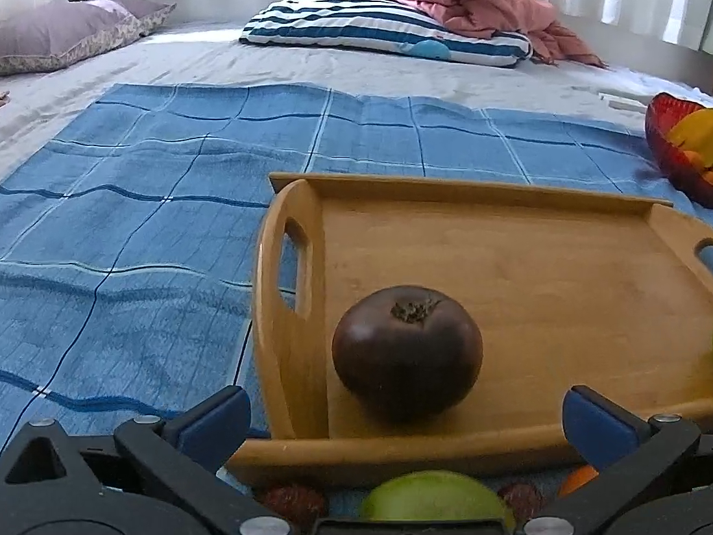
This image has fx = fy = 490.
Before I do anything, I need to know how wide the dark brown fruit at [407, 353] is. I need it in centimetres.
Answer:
5.9 cm
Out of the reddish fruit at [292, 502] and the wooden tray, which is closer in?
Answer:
the reddish fruit
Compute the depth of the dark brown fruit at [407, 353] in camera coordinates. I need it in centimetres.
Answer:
18.8 cm
